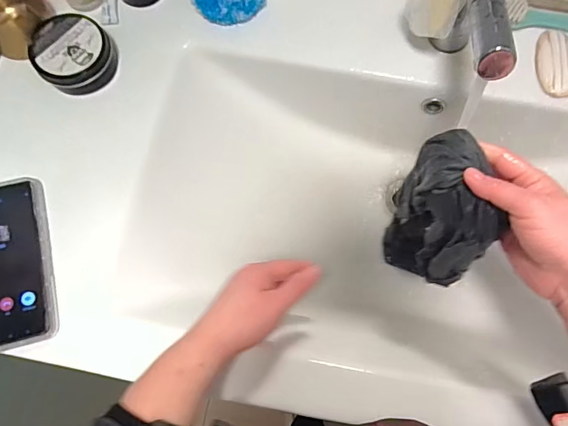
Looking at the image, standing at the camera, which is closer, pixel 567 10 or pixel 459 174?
pixel 459 174

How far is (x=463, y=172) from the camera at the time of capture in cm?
33.9

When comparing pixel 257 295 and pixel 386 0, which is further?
pixel 386 0

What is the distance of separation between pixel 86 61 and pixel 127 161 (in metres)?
0.112

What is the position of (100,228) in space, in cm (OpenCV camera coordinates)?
(-19.0, 1.8, 48.3)

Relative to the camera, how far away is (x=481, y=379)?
400 millimetres

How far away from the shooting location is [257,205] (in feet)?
1.992

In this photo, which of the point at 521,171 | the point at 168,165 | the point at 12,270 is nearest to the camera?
the point at 521,171

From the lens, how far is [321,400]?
399 mm

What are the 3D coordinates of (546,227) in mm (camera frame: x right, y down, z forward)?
(187, 11, 293)

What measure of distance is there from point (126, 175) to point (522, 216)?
406mm

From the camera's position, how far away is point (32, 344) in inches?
17.61

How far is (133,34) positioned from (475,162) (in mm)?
430

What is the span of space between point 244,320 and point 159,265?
0.589 feet

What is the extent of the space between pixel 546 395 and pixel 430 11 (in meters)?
0.367

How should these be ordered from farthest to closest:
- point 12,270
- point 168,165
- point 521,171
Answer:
1. point 168,165
2. point 12,270
3. point 521,171

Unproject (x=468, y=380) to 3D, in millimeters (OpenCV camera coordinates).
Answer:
(179, 162, 395)

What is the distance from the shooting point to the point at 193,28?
554mm

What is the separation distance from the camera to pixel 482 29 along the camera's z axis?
341 millimetres

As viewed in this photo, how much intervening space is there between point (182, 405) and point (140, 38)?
43.1 cm

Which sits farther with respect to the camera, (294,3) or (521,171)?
(294,3)

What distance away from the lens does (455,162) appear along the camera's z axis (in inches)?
13.63

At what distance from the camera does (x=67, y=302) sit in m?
0.451
